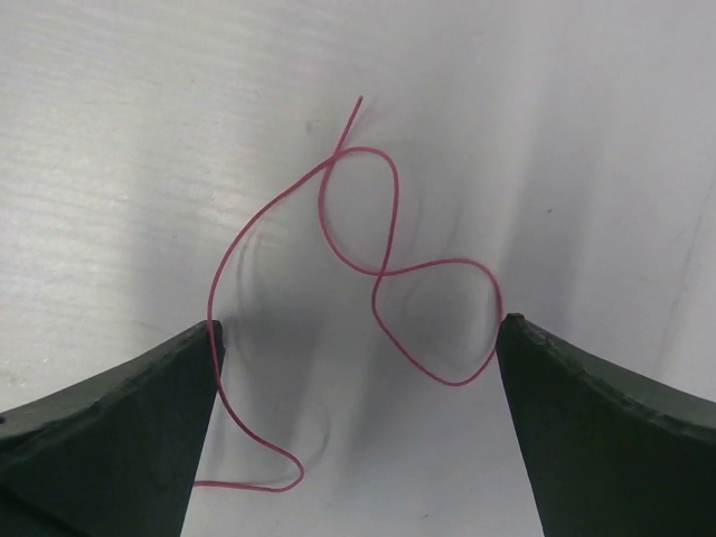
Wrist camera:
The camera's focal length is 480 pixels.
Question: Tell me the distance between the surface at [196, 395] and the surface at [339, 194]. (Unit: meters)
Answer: Approx. 0.069 m

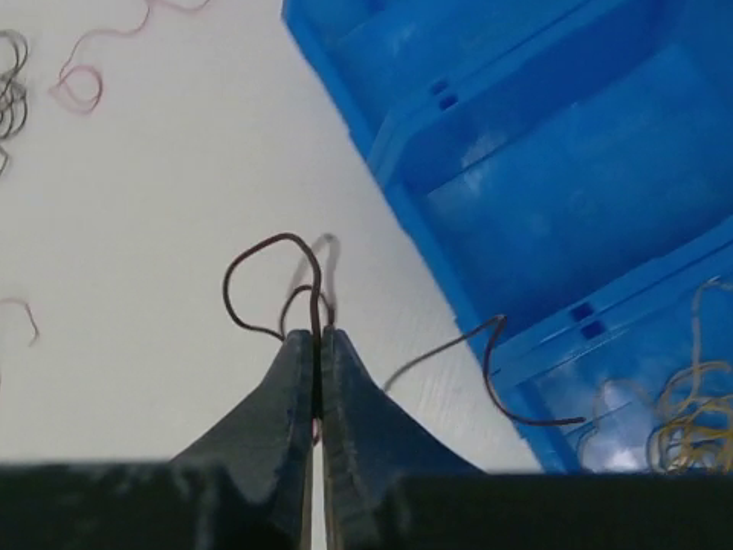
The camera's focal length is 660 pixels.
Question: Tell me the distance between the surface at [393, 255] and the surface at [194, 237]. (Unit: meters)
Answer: Approx. 0.175 m

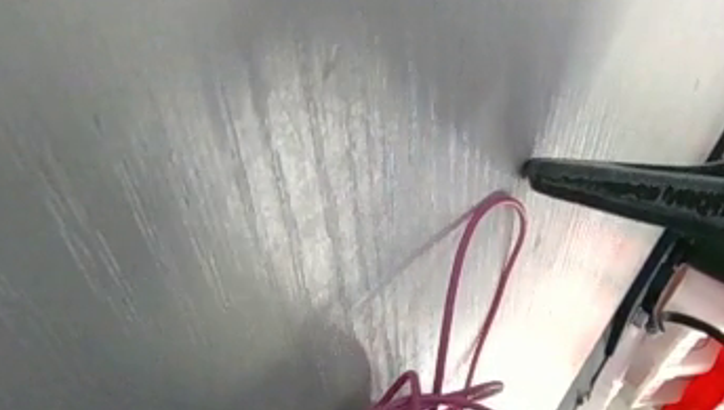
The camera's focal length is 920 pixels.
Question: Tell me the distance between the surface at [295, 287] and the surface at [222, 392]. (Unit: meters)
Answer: Approx. 0.015 m

